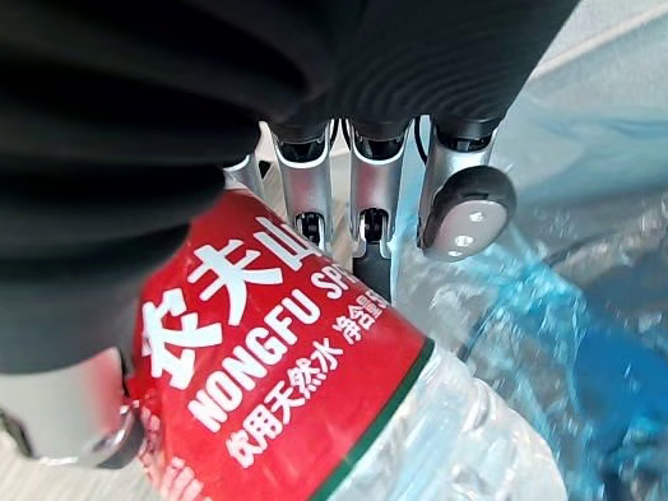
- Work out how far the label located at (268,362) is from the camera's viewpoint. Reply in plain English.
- The depth of the label located at (268,362) is 8.0 cm.
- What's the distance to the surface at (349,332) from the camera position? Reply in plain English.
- Judging by eye, the surface at (349,332) is 8.5 cm from the camera.
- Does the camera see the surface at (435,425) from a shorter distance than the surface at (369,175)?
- yes
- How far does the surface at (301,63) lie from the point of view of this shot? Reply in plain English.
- Judging by eye, the surface at (301,63) is 5.3 cm from the camera.
